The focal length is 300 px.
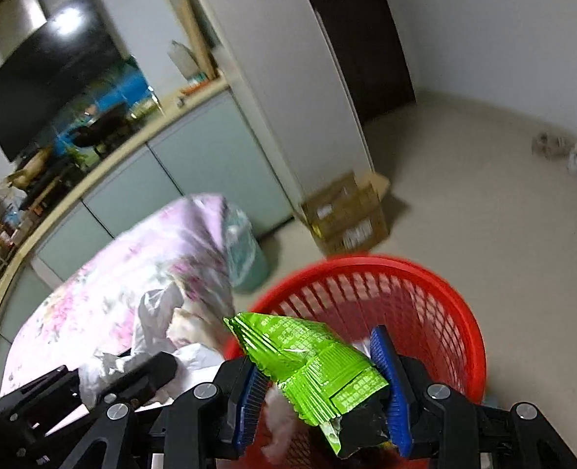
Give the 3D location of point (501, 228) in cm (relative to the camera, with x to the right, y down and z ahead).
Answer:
(80.4, -4.0, 93.7)

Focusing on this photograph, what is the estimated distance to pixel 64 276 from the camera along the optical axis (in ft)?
3.592

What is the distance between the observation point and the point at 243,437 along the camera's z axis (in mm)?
64

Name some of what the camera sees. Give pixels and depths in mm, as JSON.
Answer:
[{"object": "green snack wrapper", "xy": [321, 362], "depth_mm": 91}]

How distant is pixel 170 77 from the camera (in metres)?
1.390

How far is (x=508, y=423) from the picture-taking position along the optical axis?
5.2 centimetres

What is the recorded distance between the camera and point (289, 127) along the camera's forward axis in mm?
965

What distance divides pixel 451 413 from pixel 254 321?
0.074 meters

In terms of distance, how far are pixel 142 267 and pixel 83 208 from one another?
917 mm

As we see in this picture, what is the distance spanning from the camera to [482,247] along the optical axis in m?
0.924

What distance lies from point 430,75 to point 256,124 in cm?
152.7

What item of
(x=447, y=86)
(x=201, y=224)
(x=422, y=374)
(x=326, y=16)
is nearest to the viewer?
(x=422, y=374)

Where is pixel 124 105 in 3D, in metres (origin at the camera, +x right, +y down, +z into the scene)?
(-0.760, -0.598, 1.145)

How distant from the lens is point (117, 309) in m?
0.345

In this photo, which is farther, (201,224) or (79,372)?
(201,224)

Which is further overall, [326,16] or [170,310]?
[326,16]

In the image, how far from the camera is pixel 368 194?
1.028 m

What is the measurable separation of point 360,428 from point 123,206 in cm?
125.9
